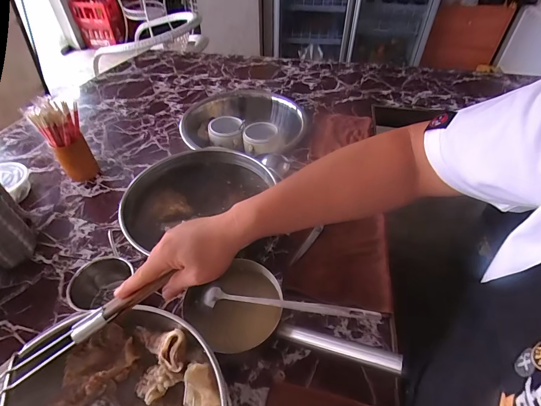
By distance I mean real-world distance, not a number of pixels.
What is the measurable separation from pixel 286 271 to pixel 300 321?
0.375 ft

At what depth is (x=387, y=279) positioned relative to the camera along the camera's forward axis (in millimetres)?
677

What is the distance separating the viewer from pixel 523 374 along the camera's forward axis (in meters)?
0.230

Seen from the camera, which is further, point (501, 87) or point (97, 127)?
point (501, 87)

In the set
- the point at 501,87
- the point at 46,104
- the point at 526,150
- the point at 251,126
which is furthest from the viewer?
the point at 501,87

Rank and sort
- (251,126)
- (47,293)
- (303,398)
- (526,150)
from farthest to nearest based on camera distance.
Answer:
(251,126)
(47,293)
(303,398)
(526,150)

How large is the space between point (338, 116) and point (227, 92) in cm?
45.7

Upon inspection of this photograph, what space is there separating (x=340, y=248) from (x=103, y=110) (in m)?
1.022

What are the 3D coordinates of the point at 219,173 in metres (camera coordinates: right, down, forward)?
(-0.135, -0.078, 0.843)

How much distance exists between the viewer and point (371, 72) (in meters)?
1.445

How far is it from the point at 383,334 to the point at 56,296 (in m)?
0.676

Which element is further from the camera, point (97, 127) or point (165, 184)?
point (97, 127)

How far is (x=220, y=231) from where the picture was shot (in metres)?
0.355

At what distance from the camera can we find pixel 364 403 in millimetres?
519

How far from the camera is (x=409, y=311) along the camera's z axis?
0.645 meters

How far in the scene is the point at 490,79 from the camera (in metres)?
1.485

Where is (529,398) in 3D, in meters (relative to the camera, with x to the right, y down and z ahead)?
(0.178, 0.134, 0.216)

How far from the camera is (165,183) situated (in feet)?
2.628

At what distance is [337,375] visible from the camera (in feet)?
1.852

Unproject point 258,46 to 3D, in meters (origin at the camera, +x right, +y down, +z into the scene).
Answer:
(-0.098, -1.273, 2.571)

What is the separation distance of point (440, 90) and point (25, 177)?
59.88 inches

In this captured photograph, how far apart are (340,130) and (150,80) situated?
2.800 ft

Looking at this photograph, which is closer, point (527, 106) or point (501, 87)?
point (527, 106)
